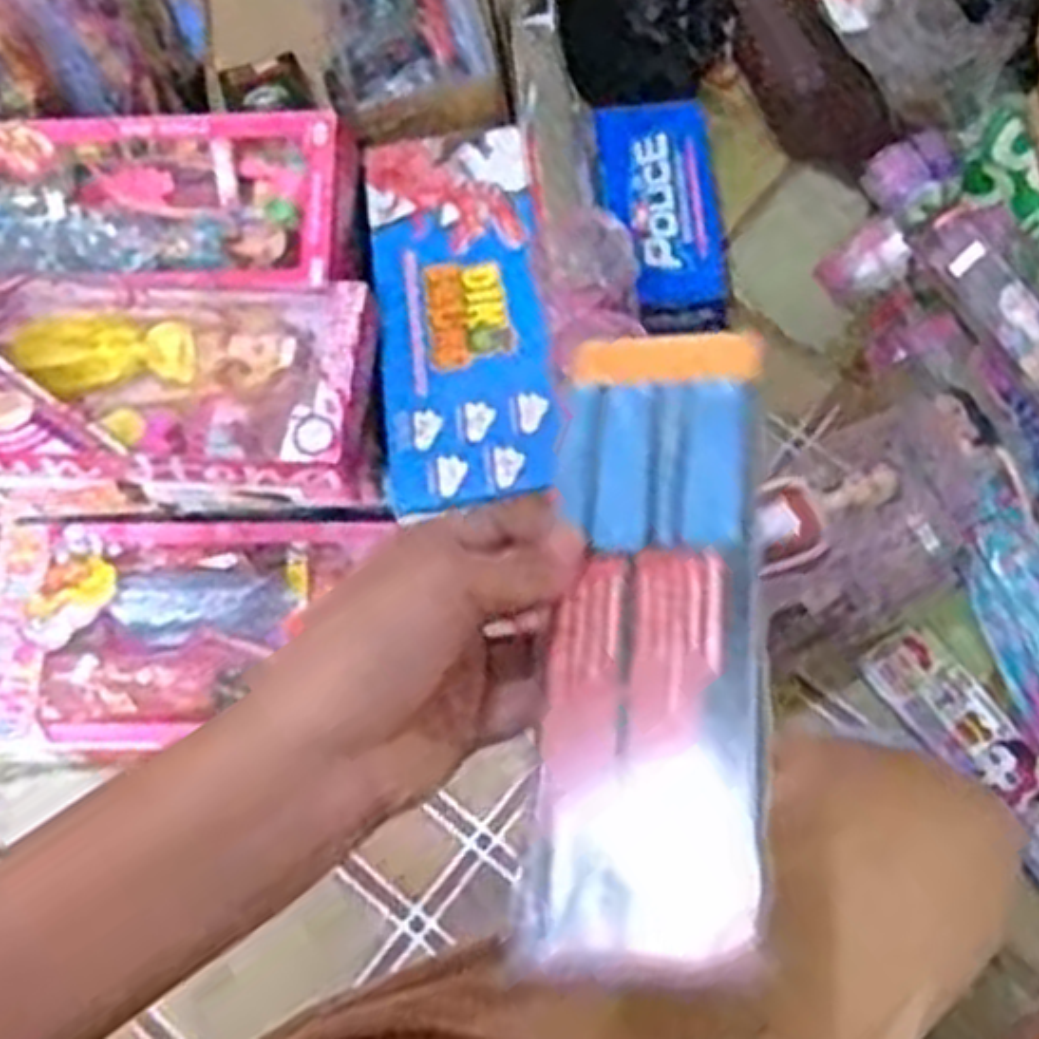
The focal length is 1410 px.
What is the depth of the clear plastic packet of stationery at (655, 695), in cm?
43.0
